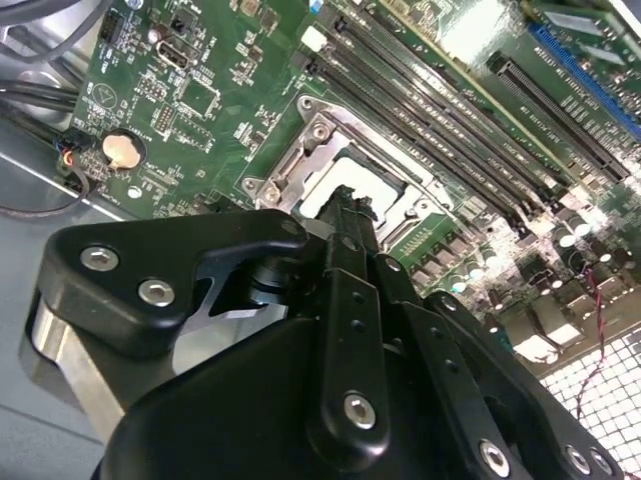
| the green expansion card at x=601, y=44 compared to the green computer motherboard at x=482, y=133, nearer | The green expansion card |
